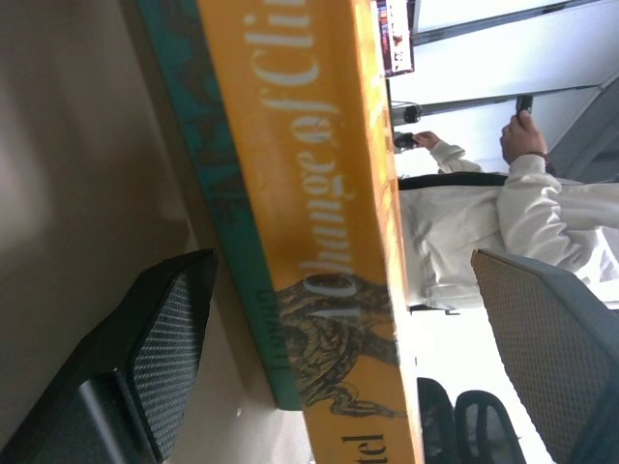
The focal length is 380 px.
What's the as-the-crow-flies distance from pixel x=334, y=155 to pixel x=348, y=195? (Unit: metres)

0.008 metres

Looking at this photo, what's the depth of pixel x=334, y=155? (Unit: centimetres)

6.4 centimetres

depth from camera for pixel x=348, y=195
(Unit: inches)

2.6 inches

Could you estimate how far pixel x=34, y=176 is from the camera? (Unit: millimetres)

70 millimetres

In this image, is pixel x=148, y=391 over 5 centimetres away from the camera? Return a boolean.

True

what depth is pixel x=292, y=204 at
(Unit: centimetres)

6.8 centimetres

